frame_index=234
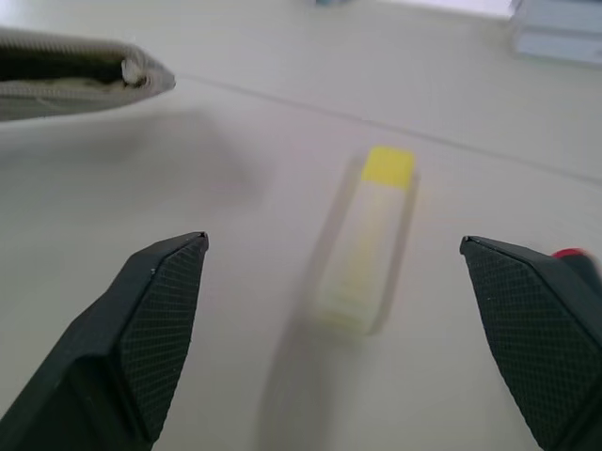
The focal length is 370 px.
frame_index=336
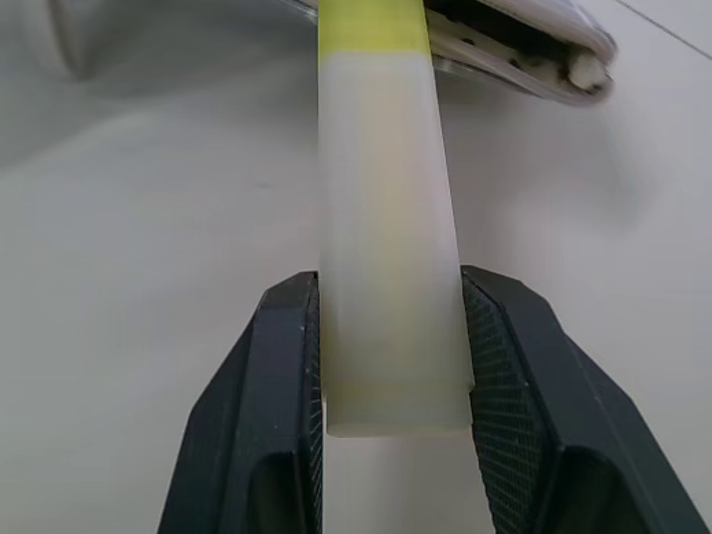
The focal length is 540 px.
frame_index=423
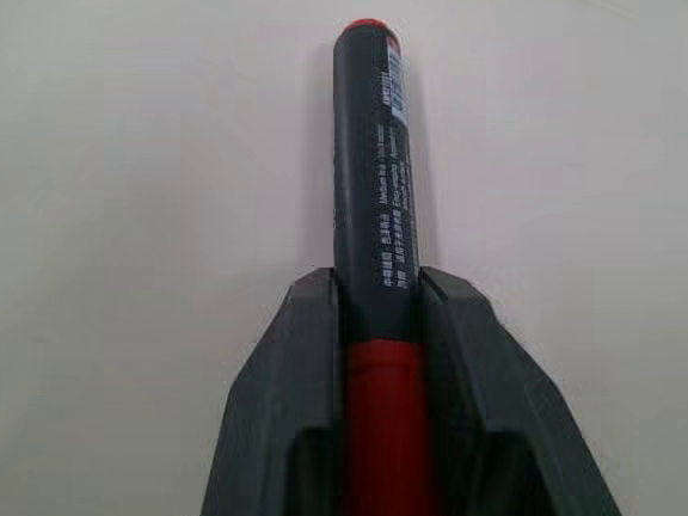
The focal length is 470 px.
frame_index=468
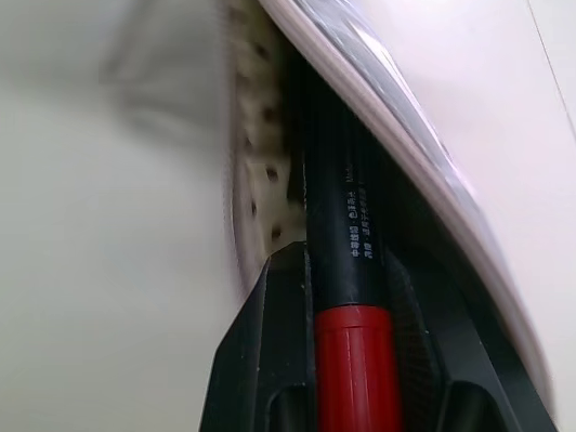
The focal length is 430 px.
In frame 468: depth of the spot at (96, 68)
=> Approx. 13.5 centimeters.
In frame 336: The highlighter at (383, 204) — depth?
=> Approx. 9.4 centimeters.
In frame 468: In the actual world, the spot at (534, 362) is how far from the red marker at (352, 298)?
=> Approx. 3.2 centimeters.
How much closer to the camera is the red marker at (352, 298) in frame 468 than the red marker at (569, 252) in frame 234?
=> 7.8 centimeters.
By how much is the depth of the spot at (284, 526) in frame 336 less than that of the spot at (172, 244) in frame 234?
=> 2.2 centimeters.
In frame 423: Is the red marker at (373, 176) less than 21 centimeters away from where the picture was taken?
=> Yes.
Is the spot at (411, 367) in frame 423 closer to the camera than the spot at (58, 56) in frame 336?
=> Yes.
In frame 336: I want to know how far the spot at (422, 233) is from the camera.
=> Approx. 9.2 centimeters.
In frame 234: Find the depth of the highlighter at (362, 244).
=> Approx. 16.7 centimeters.
